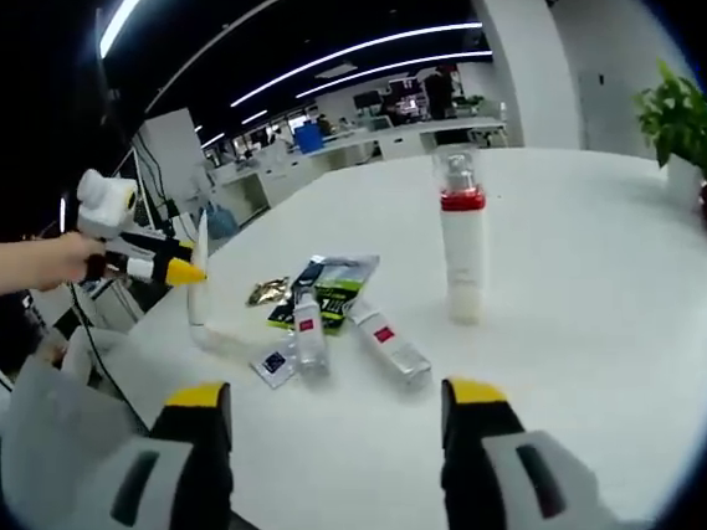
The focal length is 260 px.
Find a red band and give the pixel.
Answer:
(464, 201)

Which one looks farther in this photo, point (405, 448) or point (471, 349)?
point (471, 349)

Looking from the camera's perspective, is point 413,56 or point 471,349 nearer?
point 471,349

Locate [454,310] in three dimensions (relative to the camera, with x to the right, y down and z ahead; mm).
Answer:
(101, 45, 244)

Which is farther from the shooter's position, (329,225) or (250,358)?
(329,225)

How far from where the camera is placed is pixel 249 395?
22.8 centimetres

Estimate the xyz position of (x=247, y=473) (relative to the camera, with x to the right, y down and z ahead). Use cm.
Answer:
(-8.4, 17.4, 15.1)

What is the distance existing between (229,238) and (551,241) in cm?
371.3

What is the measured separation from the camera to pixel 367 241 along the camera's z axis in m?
0.450

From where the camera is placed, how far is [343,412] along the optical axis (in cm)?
19.3

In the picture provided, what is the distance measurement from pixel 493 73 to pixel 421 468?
19.576 ft

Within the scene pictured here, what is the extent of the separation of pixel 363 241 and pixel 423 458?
0.361m

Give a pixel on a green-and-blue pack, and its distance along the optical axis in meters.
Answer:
(332, 279), 0.367 meters

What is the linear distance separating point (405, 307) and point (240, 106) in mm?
6242

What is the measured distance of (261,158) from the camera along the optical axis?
9.701ft

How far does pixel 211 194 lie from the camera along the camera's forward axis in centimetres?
341.6

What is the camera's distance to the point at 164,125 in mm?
3305

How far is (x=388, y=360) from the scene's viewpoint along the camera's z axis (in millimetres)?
201

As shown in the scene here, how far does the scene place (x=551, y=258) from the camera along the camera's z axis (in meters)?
0.271
